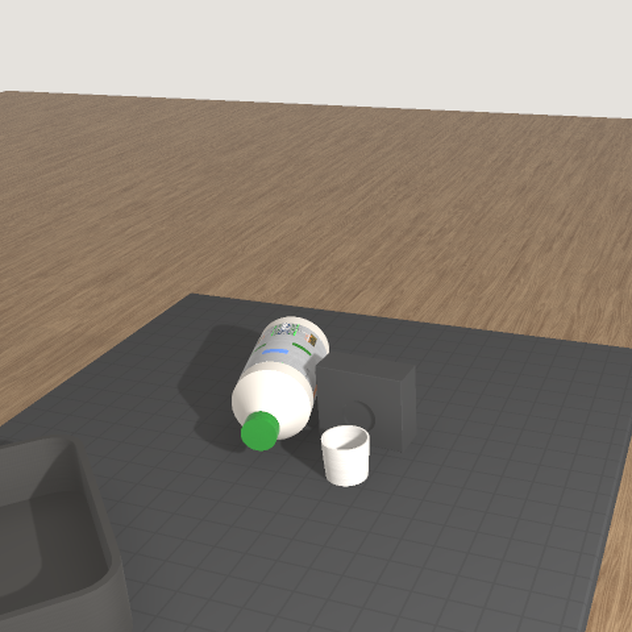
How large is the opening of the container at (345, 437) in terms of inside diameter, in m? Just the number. 0.04
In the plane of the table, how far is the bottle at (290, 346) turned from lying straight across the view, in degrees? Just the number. 81
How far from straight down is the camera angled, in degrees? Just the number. 66
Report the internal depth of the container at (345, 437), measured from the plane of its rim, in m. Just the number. 0.03
